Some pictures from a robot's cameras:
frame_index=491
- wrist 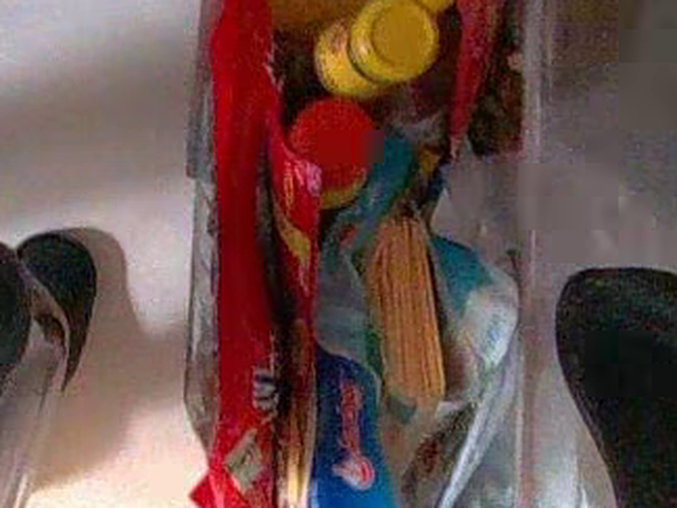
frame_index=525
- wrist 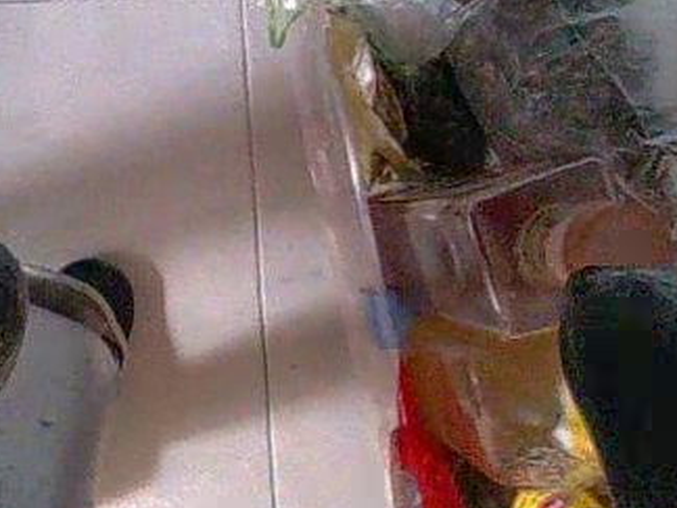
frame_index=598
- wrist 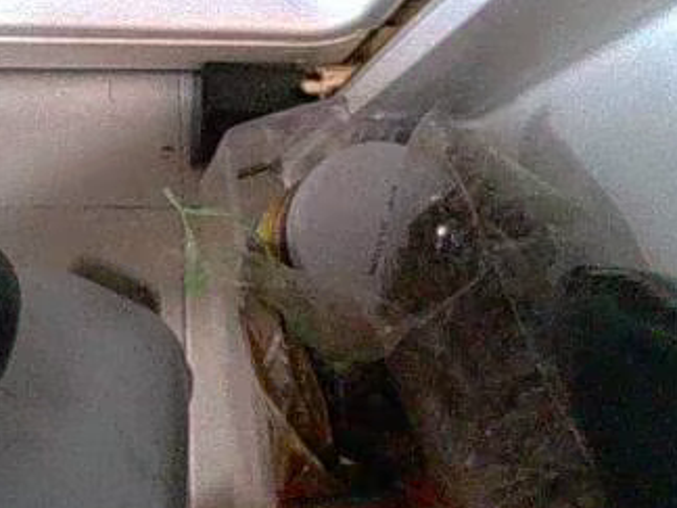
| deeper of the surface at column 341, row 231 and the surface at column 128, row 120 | surface at column 128, row 120 |
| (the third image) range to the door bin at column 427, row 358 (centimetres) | 34.2 |
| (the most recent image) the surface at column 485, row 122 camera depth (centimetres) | 39.8 |
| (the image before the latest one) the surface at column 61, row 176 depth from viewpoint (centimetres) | 59.7 |
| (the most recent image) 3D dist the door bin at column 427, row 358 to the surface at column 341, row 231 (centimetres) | 7.2 |
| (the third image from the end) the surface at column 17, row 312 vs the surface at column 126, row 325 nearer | surface at column 17, row 312 |
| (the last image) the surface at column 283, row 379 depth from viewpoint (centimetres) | 36.8 |
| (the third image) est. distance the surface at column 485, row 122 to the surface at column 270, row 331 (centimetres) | 13.8 |
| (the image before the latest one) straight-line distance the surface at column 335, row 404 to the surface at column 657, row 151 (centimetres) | 37.3 |
